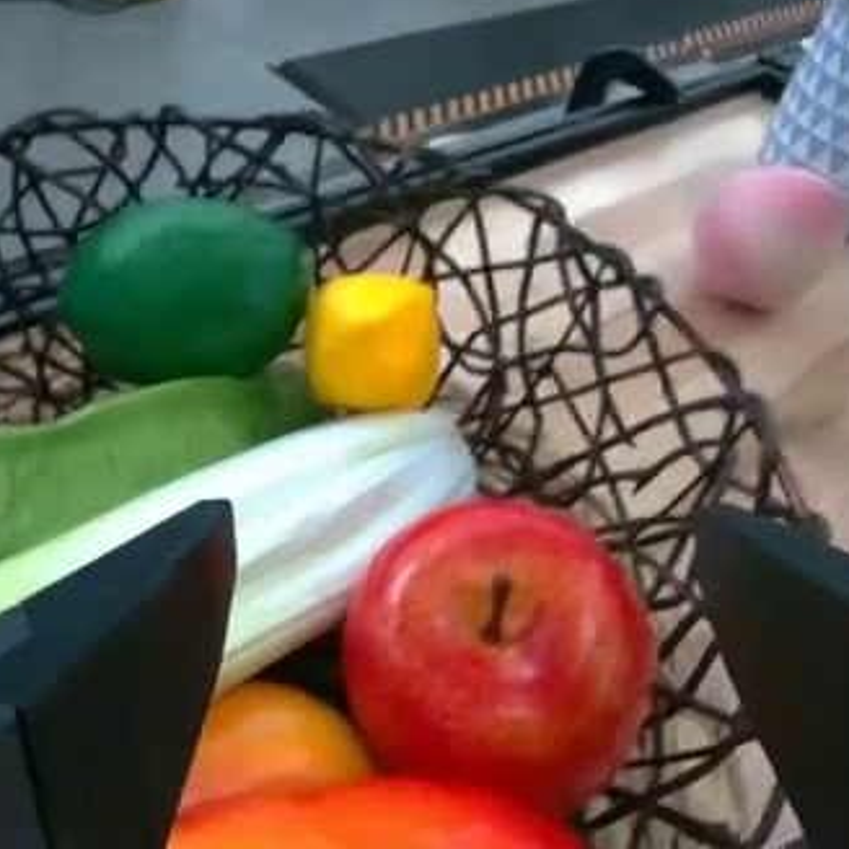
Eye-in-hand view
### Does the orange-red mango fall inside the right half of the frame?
no

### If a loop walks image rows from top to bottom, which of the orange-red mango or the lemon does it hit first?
the lemon

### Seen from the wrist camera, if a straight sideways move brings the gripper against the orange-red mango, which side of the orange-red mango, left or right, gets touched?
right

